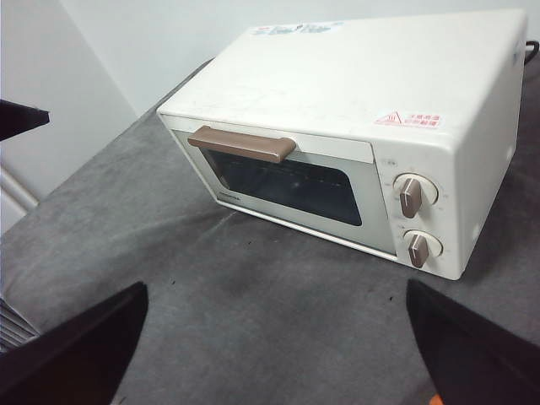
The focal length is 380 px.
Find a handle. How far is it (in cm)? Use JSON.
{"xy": [268, 149], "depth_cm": 36.7}
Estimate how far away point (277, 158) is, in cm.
36.1
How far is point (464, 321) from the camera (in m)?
0.092
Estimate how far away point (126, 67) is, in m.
1.403
